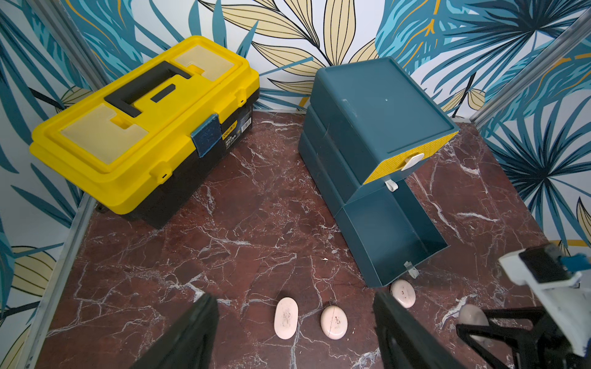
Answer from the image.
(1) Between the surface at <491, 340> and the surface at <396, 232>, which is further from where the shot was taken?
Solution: the surface at <396, 232>
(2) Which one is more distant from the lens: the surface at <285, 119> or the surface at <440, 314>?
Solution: the surface at <285, 119>
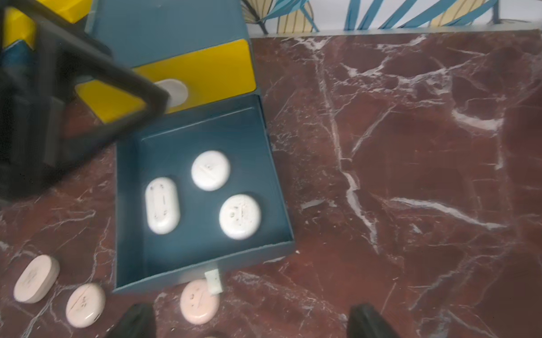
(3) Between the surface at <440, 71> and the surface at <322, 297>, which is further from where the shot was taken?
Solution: the surface at <440, 71>
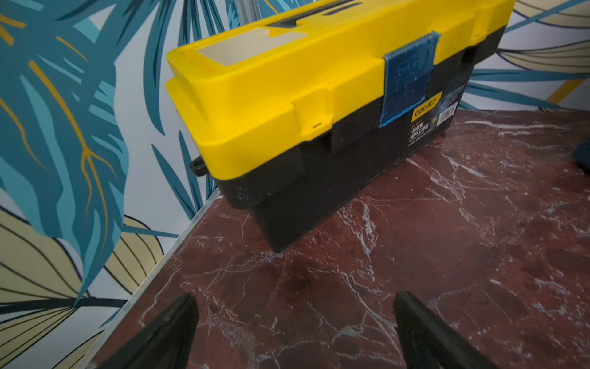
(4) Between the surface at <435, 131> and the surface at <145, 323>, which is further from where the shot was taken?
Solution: the surface at <435, 131>
